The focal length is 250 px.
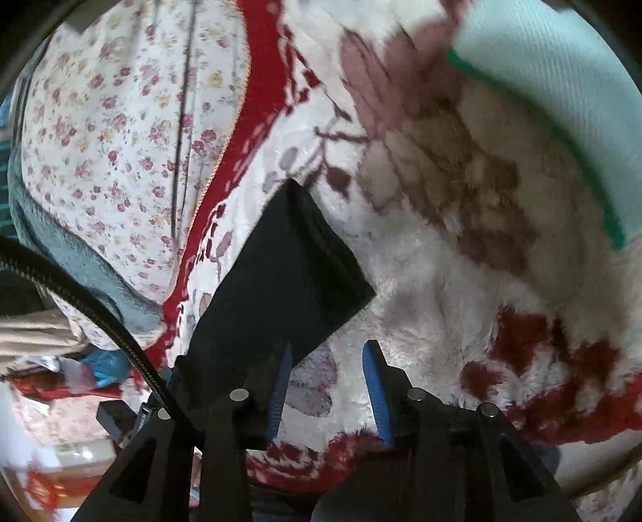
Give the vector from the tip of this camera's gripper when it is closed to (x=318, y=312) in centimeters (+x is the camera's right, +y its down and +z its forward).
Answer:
(-0.4, -1.8, 3.6)

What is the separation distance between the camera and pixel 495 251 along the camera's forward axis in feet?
0.321

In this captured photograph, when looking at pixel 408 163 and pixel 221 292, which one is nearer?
pixel 408 163

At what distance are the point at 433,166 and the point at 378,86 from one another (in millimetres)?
61

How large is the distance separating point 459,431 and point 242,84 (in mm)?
433

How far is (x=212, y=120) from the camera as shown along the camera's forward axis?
297mm

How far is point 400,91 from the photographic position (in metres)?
0.097

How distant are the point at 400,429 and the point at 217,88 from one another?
0.427 m

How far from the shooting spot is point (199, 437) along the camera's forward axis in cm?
6.1

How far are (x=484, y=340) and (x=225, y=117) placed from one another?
422mm

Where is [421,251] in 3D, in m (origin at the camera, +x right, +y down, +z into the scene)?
(0.058, -0.019, 0.136)

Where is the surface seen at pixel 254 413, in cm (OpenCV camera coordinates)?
(-2.3, 4.3, 7.2)

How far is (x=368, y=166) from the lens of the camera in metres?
0.160

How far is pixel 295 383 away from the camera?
20.3 cm

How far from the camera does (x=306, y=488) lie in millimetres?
221

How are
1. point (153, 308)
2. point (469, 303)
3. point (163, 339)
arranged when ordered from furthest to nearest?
point (163, 339) → point (153, 308) → point (469, 303)

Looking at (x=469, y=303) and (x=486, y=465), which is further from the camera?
(x=469, y=303)

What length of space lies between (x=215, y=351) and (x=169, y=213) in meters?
0.299

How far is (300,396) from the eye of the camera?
7.89 inches

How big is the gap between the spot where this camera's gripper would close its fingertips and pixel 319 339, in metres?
0.042

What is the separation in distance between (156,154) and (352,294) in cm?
41.6

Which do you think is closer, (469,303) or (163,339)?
(469,303)

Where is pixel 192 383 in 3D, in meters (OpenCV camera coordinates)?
(-0.227, 0.172, 0.363)

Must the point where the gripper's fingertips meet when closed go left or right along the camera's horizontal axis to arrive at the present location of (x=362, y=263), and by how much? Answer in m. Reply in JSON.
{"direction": "right", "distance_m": 0.024}

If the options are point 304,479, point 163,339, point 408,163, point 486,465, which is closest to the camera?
point 486,465

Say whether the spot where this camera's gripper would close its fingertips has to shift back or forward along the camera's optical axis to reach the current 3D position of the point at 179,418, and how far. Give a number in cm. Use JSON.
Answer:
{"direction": "back", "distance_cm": 6.7}

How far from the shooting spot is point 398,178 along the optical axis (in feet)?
0.474
